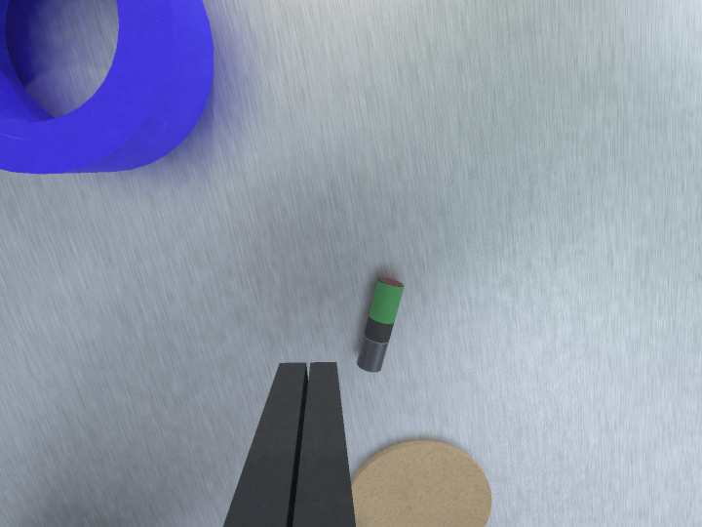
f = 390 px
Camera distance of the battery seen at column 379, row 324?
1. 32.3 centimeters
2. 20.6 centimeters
2
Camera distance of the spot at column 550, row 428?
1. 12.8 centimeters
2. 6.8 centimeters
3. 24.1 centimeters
3
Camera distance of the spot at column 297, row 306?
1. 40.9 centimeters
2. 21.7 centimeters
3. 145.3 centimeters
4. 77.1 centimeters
2
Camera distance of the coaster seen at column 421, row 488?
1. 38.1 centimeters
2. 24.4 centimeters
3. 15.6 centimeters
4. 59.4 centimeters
2
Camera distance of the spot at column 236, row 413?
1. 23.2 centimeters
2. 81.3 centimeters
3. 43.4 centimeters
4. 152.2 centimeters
1
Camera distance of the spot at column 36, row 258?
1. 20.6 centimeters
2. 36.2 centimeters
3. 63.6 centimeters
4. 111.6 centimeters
1
